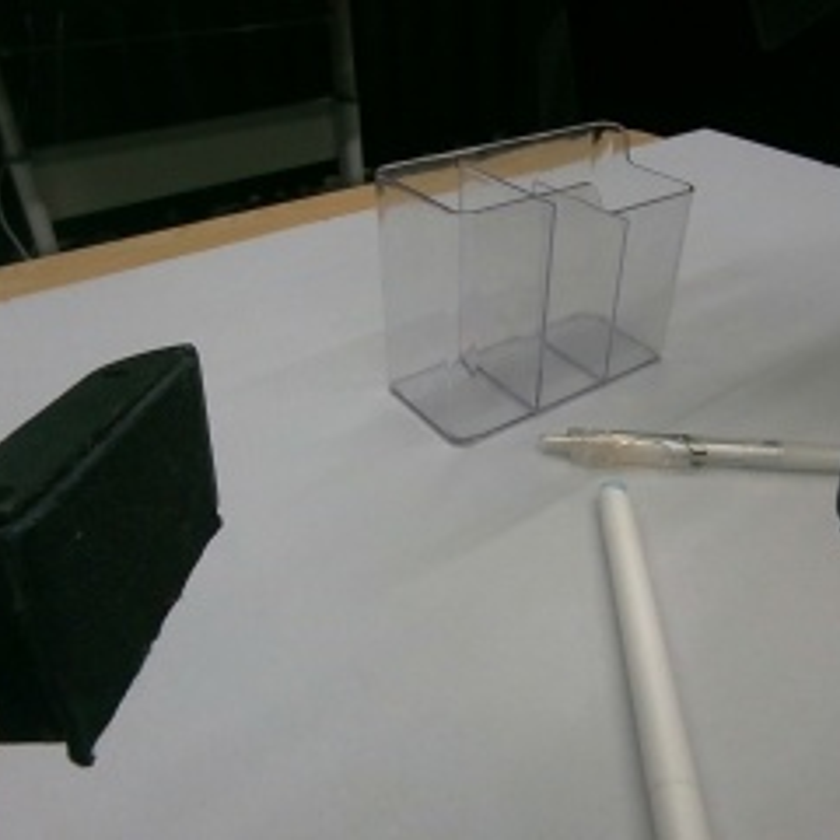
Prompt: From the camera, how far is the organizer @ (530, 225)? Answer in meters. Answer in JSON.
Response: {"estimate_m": 0.277}

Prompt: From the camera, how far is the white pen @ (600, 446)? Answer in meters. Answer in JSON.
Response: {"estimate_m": 0.309}

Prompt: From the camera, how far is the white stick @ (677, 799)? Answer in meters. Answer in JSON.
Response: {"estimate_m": 0.186}

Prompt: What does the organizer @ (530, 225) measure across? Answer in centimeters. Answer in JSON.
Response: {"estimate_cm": 13.0}

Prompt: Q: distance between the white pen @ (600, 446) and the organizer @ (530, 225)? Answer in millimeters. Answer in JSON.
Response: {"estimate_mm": 93}

